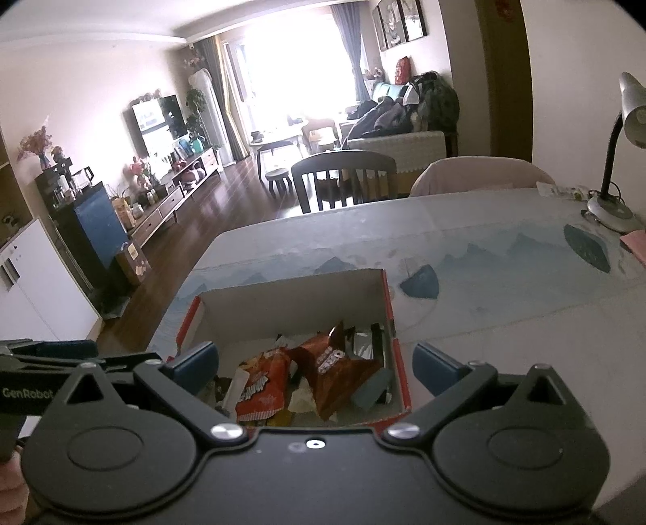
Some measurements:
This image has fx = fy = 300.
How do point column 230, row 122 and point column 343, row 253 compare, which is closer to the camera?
Closer: point column 343, row 253

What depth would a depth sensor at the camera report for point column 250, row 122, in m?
Depth: 4.55 m.

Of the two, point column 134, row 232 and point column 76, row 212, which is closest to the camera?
The nearer one is point column 76, row 212.

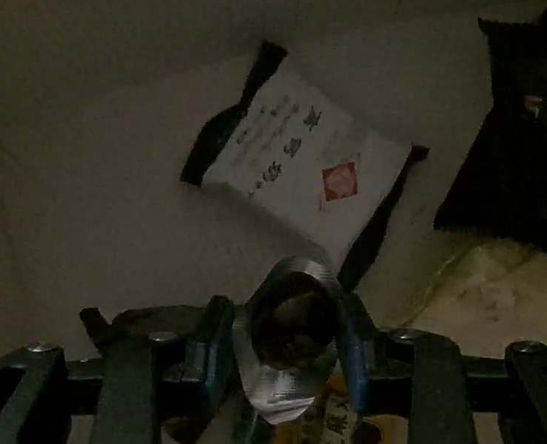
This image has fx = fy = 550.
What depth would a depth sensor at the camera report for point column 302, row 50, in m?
Depth: 0.22 m.

